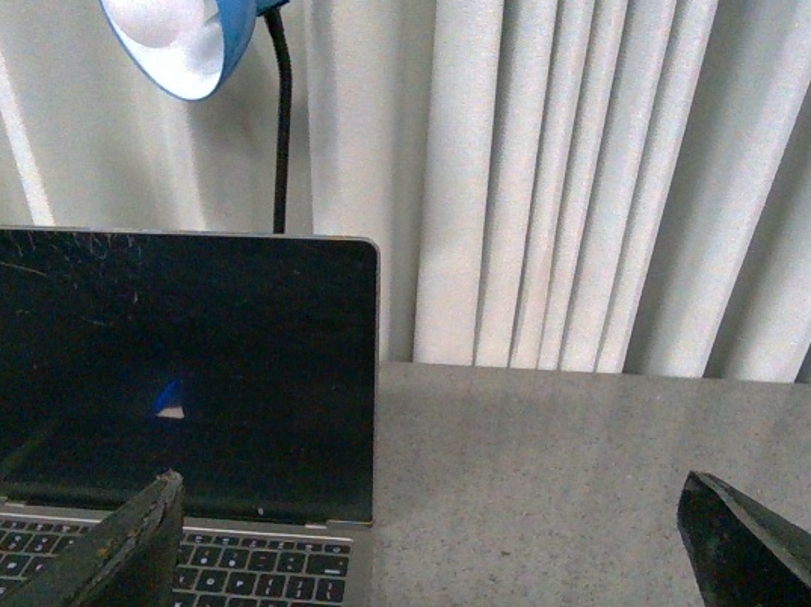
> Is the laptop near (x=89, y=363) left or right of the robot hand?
left
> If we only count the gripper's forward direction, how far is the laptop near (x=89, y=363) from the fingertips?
approximately 24.3 centimeters
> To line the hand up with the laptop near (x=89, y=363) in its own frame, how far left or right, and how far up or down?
left by 18.5 centimeters / down by 12.0 centimeters
